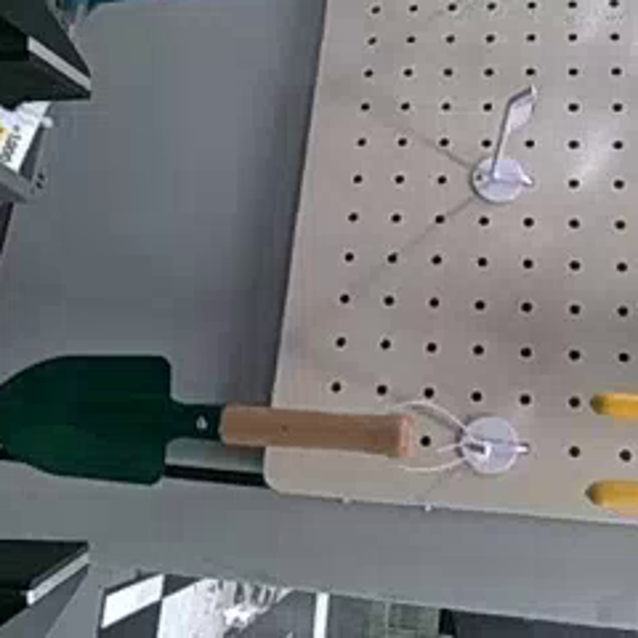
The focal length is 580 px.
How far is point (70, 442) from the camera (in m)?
0.28
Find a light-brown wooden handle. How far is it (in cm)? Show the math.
Location: (256, 426)
Endpoints: (221, 426), (410, 436)
Size in the image = √((410 - 221)² + (436 - 426)²) = 189 px
Physical size ≈ 8.8 cm
Depth = focal length × physical size / size in the image = 580 × 8.8 / 189 = 27.0 cm
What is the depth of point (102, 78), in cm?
49.3
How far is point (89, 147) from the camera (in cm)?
47.6
